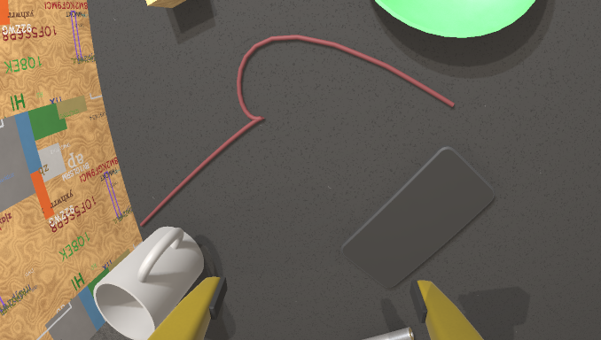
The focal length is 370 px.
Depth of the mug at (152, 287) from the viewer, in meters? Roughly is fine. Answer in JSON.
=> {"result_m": 0.30}
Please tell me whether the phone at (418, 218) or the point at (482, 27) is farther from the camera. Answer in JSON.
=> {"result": "phone at (418, 218)"}
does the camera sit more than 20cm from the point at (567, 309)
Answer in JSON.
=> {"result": true}
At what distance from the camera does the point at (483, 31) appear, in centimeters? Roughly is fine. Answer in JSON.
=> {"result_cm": 23}
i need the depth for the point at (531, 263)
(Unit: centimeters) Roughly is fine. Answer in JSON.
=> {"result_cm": 31}
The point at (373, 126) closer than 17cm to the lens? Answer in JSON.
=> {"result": false}
